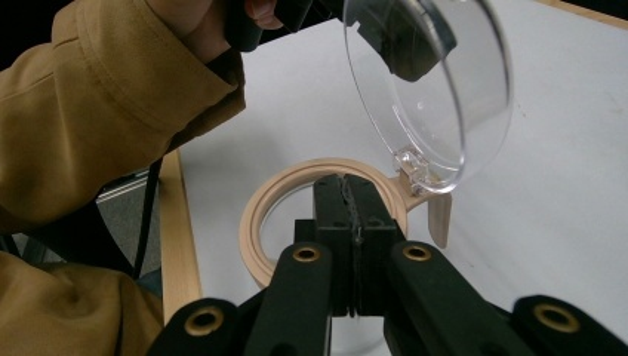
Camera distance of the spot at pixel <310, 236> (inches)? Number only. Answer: 3.5
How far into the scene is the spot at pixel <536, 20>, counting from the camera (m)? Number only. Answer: 0.398
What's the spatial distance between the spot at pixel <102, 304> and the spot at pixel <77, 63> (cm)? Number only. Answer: 18.5
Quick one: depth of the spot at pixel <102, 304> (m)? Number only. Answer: 0.258
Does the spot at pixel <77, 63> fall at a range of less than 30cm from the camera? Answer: Yep.
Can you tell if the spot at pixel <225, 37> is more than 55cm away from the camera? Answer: Nope.
